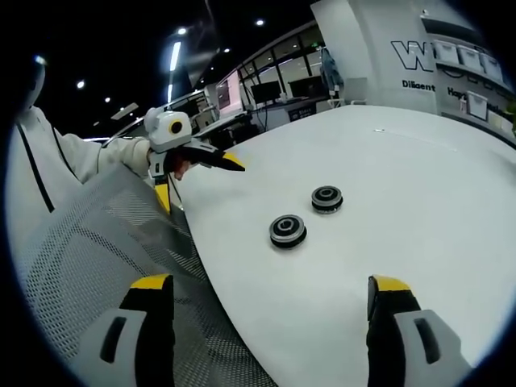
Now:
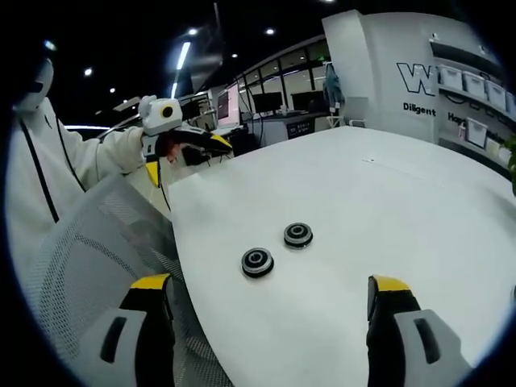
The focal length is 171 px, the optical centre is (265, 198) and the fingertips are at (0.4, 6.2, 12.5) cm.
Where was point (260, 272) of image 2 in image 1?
[292, 241]
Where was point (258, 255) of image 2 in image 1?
[288, 222]
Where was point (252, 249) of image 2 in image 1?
[281, 216]
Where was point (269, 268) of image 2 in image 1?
[302, 236]
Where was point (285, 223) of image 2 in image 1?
[311, 189]
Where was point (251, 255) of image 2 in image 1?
[280, 222]
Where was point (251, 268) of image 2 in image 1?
[282, 237]
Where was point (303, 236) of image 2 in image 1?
[333, 198]
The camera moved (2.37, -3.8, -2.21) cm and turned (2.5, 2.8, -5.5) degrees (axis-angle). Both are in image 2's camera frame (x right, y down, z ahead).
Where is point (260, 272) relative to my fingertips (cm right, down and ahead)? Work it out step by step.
In image 1: (292, 241)
Lens distortion: too large to triangulate
Estimated depth ≈ 20.7 cm
Right of the camera ≈ -0.6 cm
Down from the camera ≈ 9.6 cm
Offset = (right, down, depth) − fingertips = (-0.6, 9.6, 20.7) − (0.4, 6.2, 12.5) = (-1.0, 3.4, 8.2) cm
Between the fingers? no
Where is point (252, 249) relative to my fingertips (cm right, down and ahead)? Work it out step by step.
In image 1: (281, 216)
Lens distortion: small
With the camera's turn undone = (281, 216) rotated by (-2.5, -2.8, 5.5) degrees = (271, 225)
Shift in y = 225 − 249 = -24 px
Pixels from centre = 225 − 198 = 27 px
Depth = (focal length × move down − pixels from centre × move ahead) / shift = (171 × (-3.8) − 27 × (-2.21)) / (-24) = (-649.8 − (-59.67)) / (-24) = -590.13 / (-24) = 24.6 cm
Right of the camera ≈ -1.9 cm
Down from the camera ≈ 7.6 cm
Offset = (right, down, depth) − fingertips = (-1.9, 7.6, 24.6) − (0.4, 6.2, 12.5) = (-2.3, 1.4, 12.1) cm
Between the fingers? no
